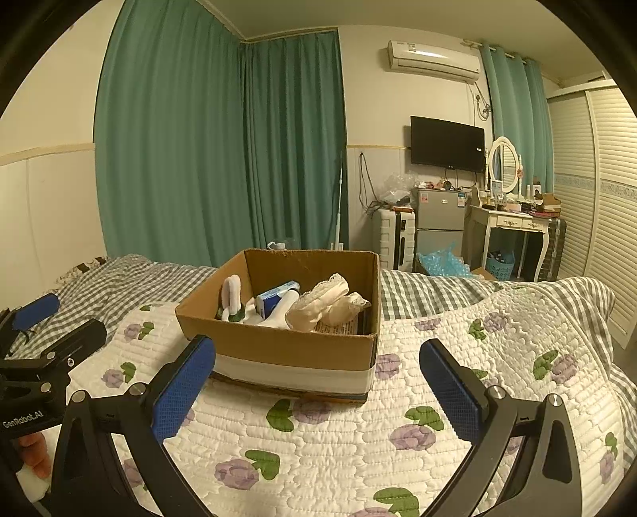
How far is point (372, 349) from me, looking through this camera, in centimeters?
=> ~20.3 cm
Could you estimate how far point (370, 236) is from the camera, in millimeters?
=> ~2145 mm
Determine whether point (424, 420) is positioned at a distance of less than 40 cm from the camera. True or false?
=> True
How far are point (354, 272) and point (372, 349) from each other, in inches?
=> ~7.0 in
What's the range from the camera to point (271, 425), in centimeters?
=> ~22.7 cm
